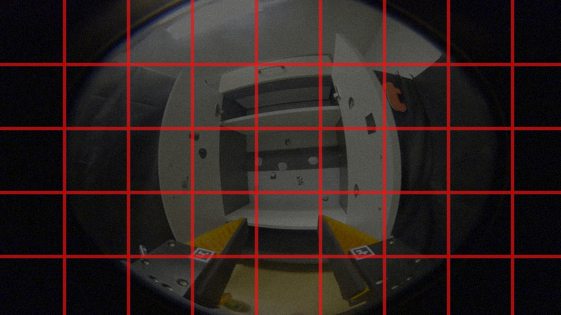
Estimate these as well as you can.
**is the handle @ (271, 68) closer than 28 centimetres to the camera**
no

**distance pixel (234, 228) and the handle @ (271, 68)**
62.6 centimetres

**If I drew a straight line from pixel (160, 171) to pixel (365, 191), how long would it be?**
46.6 centimetres

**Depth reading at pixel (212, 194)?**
43.7 centimetres

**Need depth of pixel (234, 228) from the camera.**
11.7 centimetres

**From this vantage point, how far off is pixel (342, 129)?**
48.1 centimetres

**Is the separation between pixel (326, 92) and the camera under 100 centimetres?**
yes

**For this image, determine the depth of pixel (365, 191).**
26.0 centimetres

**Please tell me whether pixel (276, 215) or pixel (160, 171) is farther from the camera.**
pixel (276, 215)

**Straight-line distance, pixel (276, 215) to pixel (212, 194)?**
28.9 centimetres

